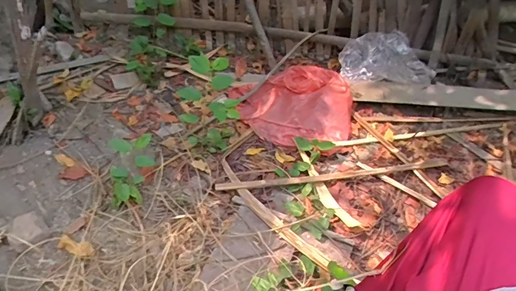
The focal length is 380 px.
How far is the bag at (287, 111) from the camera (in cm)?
122.7
